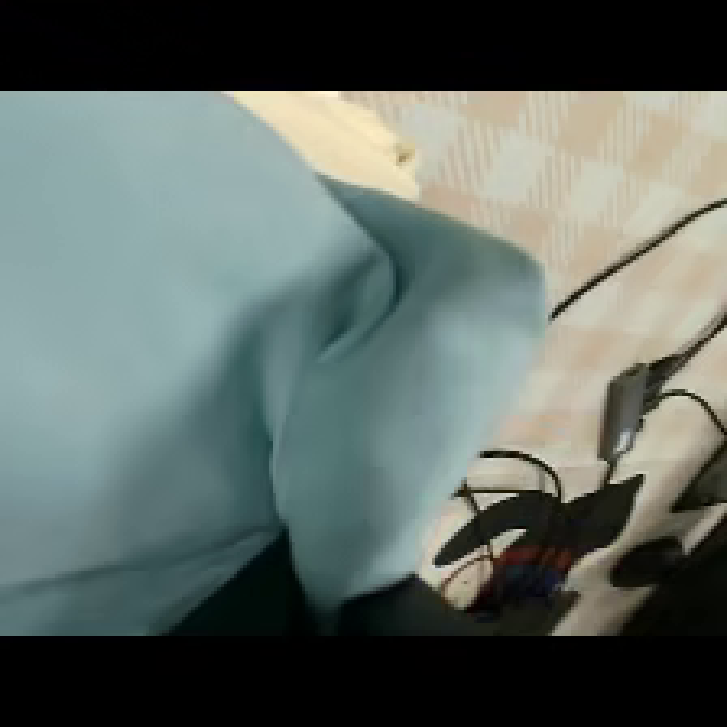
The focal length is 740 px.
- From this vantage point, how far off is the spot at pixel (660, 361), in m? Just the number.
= 0.623
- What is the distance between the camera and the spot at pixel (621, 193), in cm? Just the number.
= 48.2
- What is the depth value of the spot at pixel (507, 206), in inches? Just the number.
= 17.1
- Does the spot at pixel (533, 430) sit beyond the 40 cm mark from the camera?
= Yes
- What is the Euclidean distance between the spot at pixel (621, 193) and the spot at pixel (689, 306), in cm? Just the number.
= 16.5
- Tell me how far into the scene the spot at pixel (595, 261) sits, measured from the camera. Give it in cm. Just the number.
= 50.6
